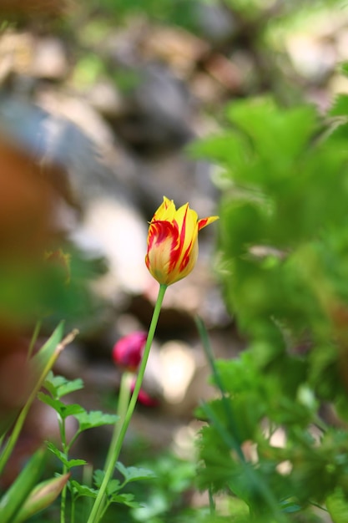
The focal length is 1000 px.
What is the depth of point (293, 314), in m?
0.596
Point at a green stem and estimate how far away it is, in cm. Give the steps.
Pixel: (117, 425)
Endpoints: (97, 519), (127, 372)
Apparent size = √((127 − 97)² + (519 − 372)²) = 150 px
Physical size ≈ 12.8 cm
Depth = focal length × physical size / apparent size = 1000 × 12.8 / 150 = 85.3 cm
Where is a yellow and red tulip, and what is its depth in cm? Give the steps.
Pixel: (174, 241)
Endpoints: (163, 284), (182, 205)
Apparent size = √((182 − 163)² + (284 − 205)²) = 81 px
Physical size ≈ 5.3 cm
Depth = focal length × physical size / apparent size = 1000 × 5.3 / 81 = 65.4 cm
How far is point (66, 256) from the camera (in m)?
0.492
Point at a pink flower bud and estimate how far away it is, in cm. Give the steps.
Pixel: (129, 350)
Endpoints: (121, 366), (140, 331)
Apparent size = √((140 − 121)² + (366 − 331)²) = 40 px
Physical size ≈ 3.4 cm
Depth = focal length × physical size / apparent size = 1000 × 3.4 / 40 = 85.0 cm
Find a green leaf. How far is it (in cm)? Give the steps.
Pixel: (47, 349)
Endpoints: (35, 369), (63, 322)
Apparent size = √((63 − 35)² + (369 − 322)²) = 55 px
Physical size ≈ 3.6 cm
Depth = focal length × physical size / apparent size = 1000 × 3.6 / 55 = 65.5 cm
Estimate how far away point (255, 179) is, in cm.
62.1
